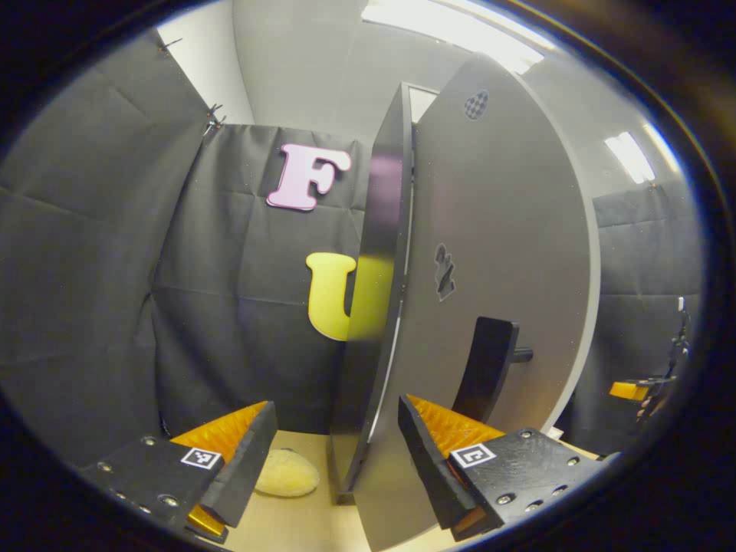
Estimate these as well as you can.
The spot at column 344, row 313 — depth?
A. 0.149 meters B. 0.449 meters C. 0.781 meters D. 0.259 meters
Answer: C
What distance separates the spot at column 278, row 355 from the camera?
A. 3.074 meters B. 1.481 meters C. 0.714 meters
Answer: C
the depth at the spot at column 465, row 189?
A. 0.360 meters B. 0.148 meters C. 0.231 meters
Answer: C
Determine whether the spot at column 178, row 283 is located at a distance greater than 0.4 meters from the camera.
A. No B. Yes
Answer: B
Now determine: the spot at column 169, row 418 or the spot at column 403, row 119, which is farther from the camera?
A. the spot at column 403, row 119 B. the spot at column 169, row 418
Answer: B
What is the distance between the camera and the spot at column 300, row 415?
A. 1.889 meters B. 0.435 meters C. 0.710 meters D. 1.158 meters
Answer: C
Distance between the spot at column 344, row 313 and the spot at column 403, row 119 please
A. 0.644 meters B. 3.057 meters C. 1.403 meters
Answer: A
